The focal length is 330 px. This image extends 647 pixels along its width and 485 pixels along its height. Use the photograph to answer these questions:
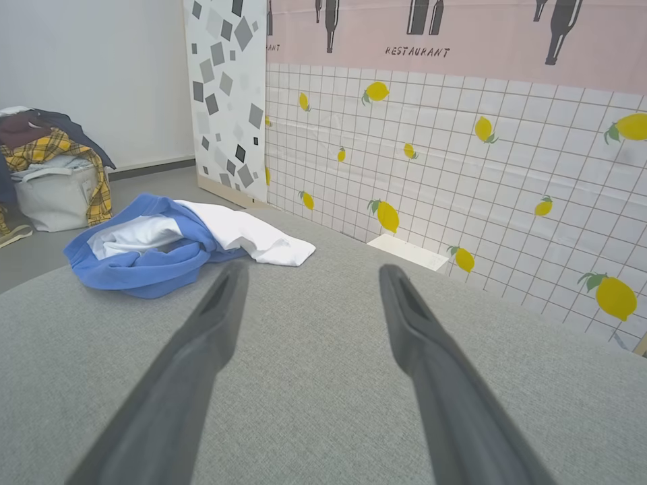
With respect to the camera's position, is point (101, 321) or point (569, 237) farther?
point (569, 237)

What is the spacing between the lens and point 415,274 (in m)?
0.48

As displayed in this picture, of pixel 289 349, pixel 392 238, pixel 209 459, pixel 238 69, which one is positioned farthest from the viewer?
pixel 238 69

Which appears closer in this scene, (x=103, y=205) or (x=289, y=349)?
(x=289, y=349)

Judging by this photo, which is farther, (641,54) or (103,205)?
(103,205)

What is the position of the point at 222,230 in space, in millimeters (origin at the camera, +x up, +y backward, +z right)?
(14, -408, -125)

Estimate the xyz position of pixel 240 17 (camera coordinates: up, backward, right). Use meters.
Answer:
(0.811, -1.163, -0.295)

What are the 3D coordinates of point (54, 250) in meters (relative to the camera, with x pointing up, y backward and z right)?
(-0.031, -1.121, -0.967)

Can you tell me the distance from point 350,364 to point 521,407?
0.14m

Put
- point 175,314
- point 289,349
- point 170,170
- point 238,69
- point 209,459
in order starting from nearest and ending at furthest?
1. point 209,459
2. point 289,349
3. point 175,314
4. point 238,69
5. point 170,170

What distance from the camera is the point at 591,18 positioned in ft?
2.11

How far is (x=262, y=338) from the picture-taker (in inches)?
13.05

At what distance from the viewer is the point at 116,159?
170.1 centimetres

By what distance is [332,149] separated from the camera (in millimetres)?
1111

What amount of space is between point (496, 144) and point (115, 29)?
1.73 m

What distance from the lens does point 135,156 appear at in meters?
1.77

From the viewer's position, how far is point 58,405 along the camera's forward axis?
0.27 meters

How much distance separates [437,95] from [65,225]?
137.8cm

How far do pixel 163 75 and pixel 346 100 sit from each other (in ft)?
4.10

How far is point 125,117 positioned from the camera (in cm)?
165.4

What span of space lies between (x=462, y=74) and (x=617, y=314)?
0.66 metres

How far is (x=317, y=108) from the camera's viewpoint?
109.3 centimetres

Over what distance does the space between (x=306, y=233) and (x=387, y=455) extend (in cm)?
37.0
